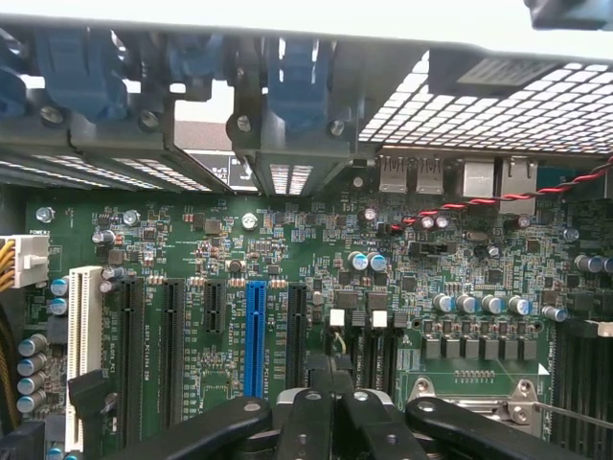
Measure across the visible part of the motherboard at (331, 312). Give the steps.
Actual size ≈ 28.3 cm
Opposite edges: (26, 323), (570, 305)
Size in the image = √((570 - 26)² + (323 - 305)²) = 544 px
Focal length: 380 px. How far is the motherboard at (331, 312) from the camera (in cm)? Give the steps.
Distance = focal length × actual size / size in the image = 380 × 28.3 / 544 = 19.8 cm
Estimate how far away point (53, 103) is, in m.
0.078
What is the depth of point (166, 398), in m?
0.188
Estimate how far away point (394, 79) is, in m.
0.091
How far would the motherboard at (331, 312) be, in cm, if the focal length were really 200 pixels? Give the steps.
Distance = focal length × actual size / size in the image = 200 × 28.3 / 544 = 10.4 cm
